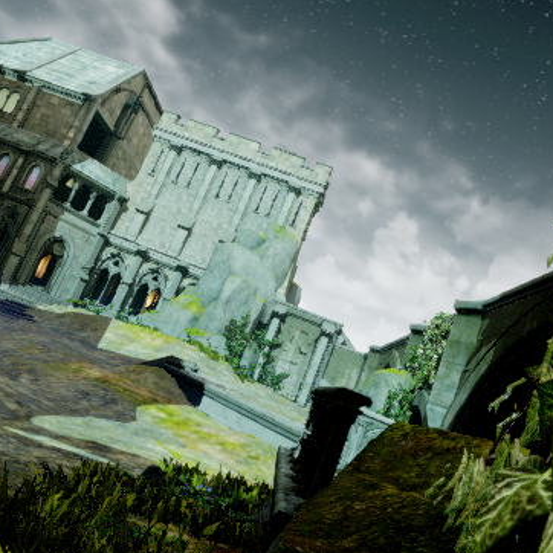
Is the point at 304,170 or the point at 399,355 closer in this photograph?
the point at 399,355

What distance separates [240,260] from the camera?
3323 cm

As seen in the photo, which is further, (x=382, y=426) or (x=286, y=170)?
(x=286, y=170)

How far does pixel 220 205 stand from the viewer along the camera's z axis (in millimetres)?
36295

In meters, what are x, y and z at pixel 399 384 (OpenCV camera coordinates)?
(4.22, 3.73, 17.17)

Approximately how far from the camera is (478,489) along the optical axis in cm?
237

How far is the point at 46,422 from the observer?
851 cm

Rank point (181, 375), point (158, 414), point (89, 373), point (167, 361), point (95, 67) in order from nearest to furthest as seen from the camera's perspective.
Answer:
point (158, 414), point (89, 373), point (181, 375), point (167, 361), point (95, 67)

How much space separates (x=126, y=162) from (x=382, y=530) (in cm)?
4432

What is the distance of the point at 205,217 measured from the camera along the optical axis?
118 feet

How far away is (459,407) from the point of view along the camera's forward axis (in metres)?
12.4

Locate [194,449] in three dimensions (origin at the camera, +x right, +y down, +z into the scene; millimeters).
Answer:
(-1799, 3759, 10527)

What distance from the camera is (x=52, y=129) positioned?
3490cm

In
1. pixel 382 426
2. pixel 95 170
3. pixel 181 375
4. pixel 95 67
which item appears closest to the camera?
pixel 382 426

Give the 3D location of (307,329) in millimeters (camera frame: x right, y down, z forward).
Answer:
(2049, 3583, 33465)

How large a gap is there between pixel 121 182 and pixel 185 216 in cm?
574

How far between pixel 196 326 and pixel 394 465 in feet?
95.7

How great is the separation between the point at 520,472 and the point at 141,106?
4587 cm

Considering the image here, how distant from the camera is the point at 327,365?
33269mm

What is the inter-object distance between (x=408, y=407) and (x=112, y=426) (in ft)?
34.1

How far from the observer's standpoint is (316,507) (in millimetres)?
2858

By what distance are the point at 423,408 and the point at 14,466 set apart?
12443mm

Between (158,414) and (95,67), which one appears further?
(95,67)
